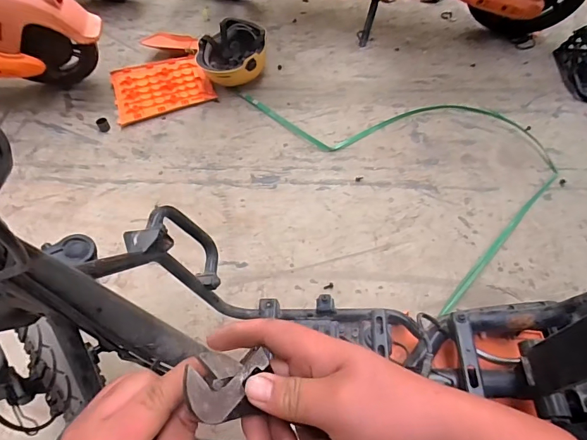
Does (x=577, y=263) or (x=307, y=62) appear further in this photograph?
(x=307, y=62)

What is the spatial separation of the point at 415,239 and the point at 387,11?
107.1cm

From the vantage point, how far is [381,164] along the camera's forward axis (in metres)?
1.136

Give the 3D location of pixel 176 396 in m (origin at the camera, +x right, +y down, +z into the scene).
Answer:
(-0.071, 0.107, 0.239)

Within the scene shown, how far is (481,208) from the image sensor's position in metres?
1.050

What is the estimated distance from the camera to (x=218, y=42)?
133.0cm

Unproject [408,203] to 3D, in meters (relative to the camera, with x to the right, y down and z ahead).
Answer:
(0.311, -0.044, 1.062)

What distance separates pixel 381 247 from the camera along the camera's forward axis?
99.5 centimetres

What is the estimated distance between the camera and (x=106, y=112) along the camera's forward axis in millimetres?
1312

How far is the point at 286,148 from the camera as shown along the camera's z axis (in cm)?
119.6

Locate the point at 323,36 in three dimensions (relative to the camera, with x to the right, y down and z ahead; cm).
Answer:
(11.4, -69.5, 149.0)

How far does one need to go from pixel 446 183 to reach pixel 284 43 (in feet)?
2.686

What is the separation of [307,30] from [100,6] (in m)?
0.917

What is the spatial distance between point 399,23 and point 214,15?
0.746 m

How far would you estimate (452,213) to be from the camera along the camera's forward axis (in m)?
1.033

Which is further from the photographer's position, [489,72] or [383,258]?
[489,72]

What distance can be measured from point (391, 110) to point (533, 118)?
0.429 metres

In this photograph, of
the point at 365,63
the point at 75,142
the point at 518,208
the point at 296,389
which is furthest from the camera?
the point at 365,63

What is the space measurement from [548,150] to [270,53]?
38.24 inches

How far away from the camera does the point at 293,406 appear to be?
0.768ft

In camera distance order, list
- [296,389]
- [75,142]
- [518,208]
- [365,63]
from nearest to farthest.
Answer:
[296,389] < [518,208] < [75,142] < [365,63]

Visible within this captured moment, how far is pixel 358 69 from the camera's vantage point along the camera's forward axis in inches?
55.04

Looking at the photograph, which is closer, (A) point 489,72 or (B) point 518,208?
(B) point 518,208
